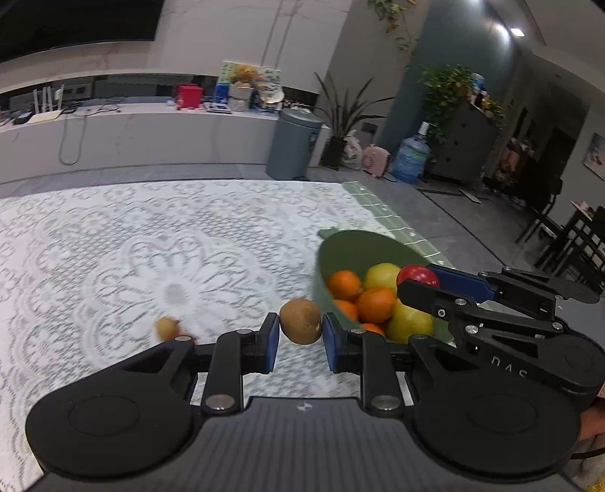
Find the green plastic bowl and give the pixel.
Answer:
(352, 246)

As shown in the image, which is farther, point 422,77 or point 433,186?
point 433,186

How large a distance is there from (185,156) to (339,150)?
1094 mm

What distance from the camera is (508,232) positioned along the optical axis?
2.452m

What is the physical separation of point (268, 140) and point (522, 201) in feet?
15.303

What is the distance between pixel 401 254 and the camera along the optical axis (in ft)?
1.303

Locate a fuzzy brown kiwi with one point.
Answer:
(301, 321)

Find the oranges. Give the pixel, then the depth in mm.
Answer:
(376, 305), 311 mm

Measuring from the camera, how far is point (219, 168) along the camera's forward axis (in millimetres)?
1546

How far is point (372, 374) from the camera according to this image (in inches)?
2.91

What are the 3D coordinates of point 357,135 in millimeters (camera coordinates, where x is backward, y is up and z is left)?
(-2242, 1005, -455)

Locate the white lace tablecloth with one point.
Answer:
(114, 246)

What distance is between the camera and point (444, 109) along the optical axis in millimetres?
2199

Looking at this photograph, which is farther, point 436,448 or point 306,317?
point 306,317

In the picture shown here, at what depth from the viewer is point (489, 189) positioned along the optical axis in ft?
11.854

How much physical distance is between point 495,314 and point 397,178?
8.106ft

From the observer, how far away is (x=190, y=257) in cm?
36.8

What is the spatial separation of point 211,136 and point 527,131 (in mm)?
5333

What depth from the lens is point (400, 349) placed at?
0.306 feet

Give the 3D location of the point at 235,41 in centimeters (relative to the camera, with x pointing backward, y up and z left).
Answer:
(-131.5, 127.9, 41.6)

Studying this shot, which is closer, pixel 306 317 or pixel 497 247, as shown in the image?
pixel 306 317
